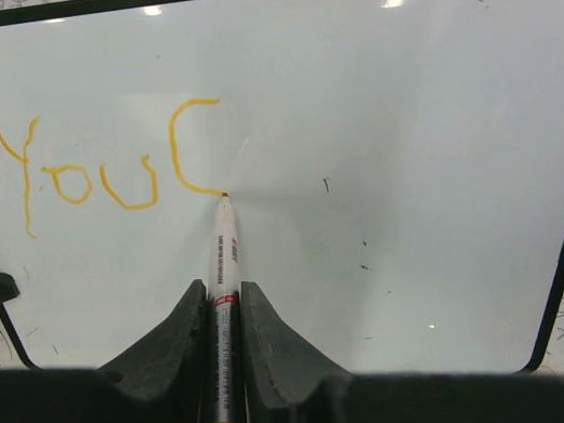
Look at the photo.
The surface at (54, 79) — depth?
~0.192 meters
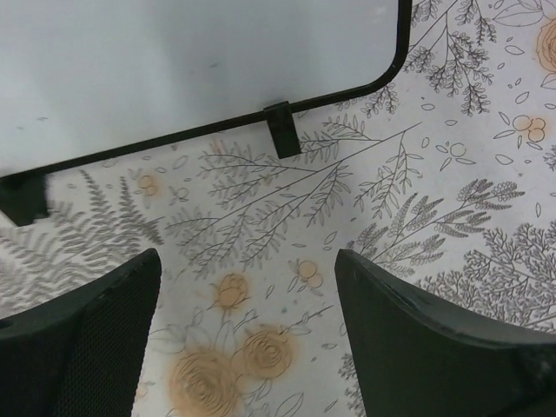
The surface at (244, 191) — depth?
~0.219 meters
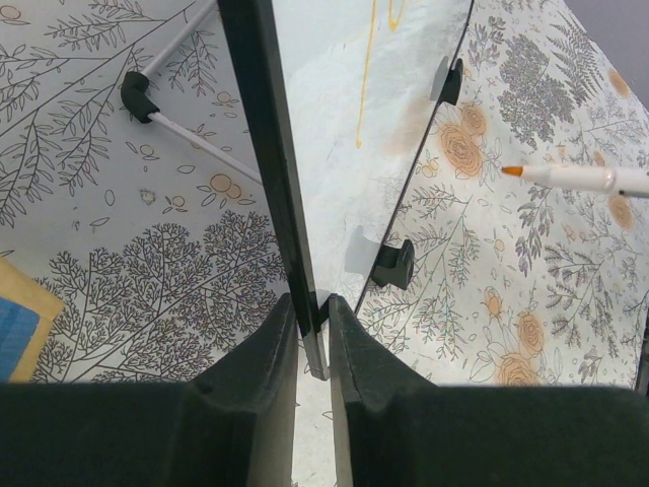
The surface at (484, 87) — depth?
~0.379 meters
